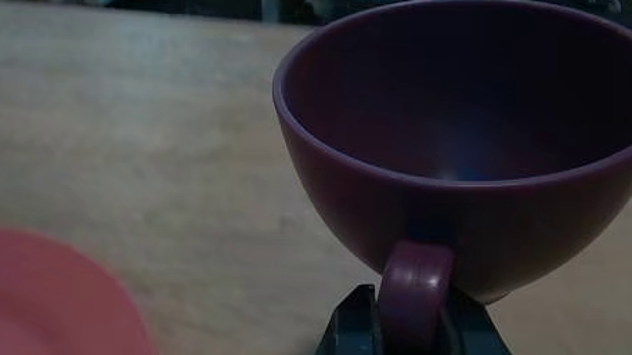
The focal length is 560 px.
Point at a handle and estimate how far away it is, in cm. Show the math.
Pixel: (416, 272)
Opposite edges: (378, 301), (439, 314)
Span in pixels = √((439 - 378)² + (314 - 301)²) = 62 px
True span ≈ 1.0 cm
Distance from the camera = focal length · true span / span in pixels = 560 · 1.0 / 62 = 9.0 cm
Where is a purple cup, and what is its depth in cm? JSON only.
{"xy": [469, 137], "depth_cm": 16.9}
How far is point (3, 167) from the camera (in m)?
0.291
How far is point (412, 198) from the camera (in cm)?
9.5
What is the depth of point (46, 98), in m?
0.350
